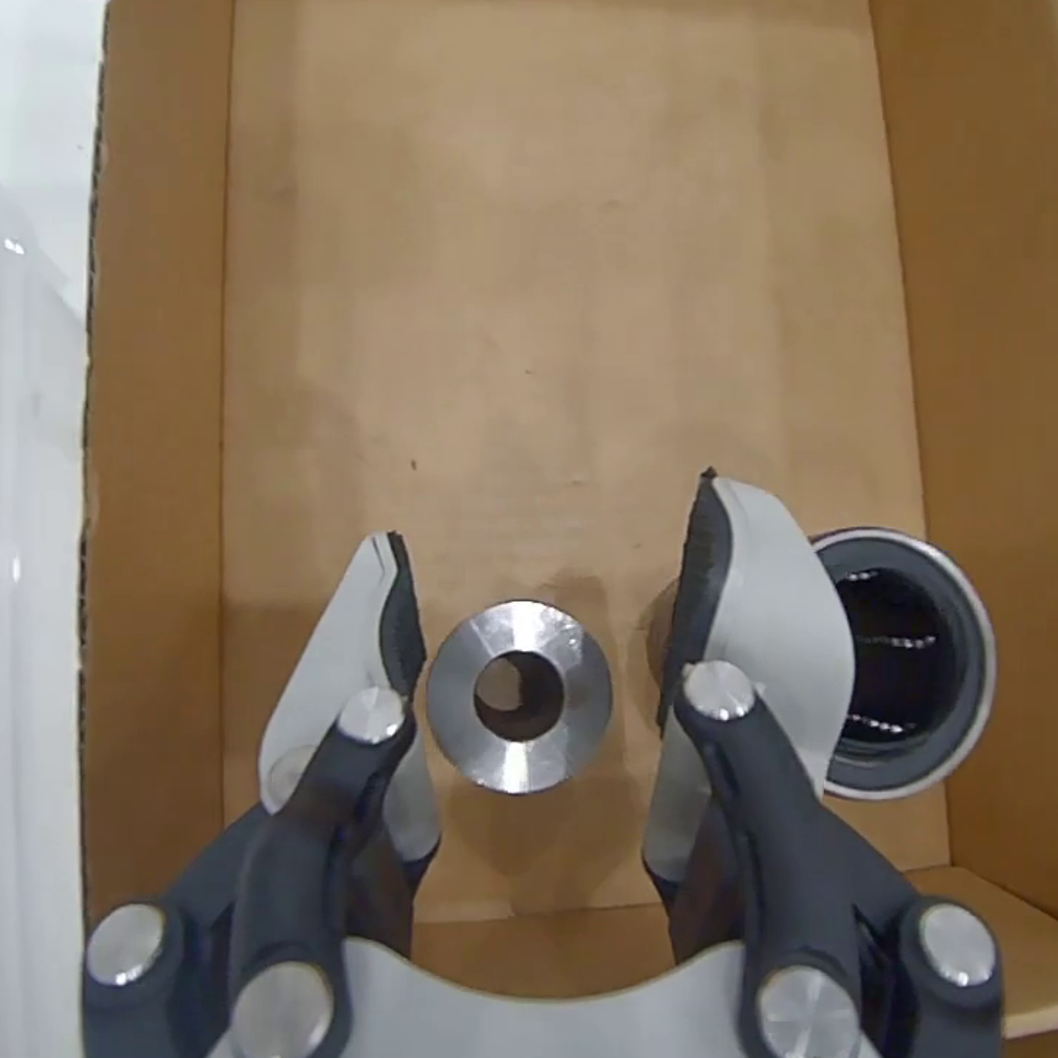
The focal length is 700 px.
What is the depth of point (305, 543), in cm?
18.7
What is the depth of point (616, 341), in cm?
20.3
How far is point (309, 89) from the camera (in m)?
0.198
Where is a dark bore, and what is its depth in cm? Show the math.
Location: (906, 666)
Edge pixels: (898, 573), (904, 741)
Size in pixels = √((904 − 898)² + (741 − 573)²) = 168 px
Actual size ≈ 3.3 cm
Depth = focal length × actual size ÷ size in pixels = 700 × 3.3 ÷ 168 = 13.8 cm
